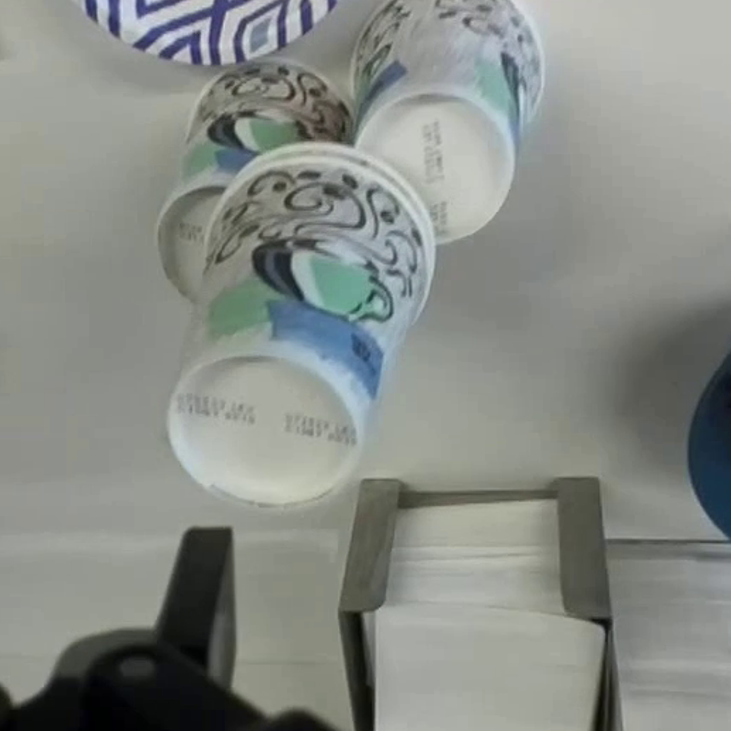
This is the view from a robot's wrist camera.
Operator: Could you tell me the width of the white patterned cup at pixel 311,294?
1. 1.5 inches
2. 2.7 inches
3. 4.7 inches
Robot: 2. 2.7 inches
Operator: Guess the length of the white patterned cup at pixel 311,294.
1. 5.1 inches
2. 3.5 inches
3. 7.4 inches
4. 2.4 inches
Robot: 1. 5.1 inches
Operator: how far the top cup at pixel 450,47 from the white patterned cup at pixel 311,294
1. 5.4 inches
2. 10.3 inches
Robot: 1. 5.4 inches
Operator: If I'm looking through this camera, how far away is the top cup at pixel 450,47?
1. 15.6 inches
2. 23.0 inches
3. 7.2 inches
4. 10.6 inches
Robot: 1. 15.6 inches
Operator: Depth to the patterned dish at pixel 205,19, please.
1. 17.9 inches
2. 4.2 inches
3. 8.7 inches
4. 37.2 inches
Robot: 1. 17.9 inches
